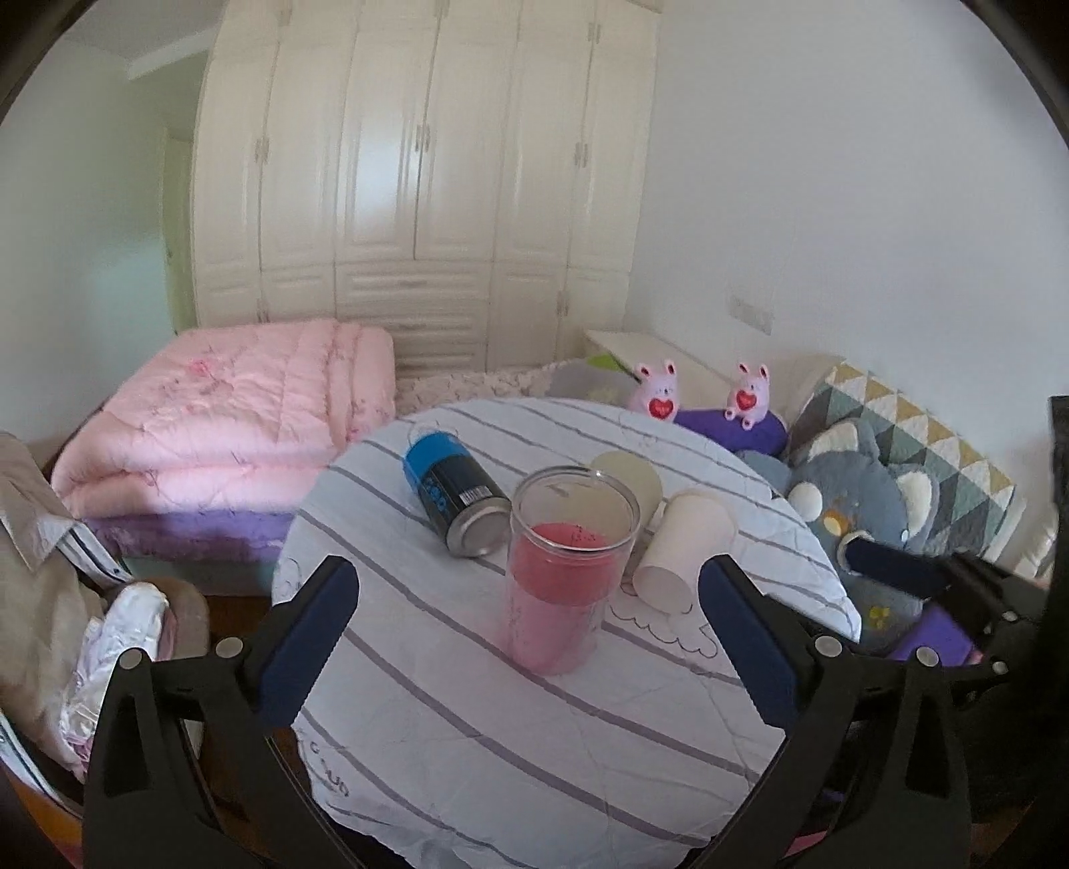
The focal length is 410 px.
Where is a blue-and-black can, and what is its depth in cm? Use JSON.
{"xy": [466, 505], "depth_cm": 31.1}
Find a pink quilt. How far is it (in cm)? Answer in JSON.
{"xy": [235, 418], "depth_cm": 74.4}
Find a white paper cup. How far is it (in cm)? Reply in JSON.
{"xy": [699, 529], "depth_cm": 30.3}
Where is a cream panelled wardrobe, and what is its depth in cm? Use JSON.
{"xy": [428, 170], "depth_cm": 159.9}
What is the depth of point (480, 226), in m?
1.810
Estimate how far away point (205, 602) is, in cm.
50.3
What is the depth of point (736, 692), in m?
0.229
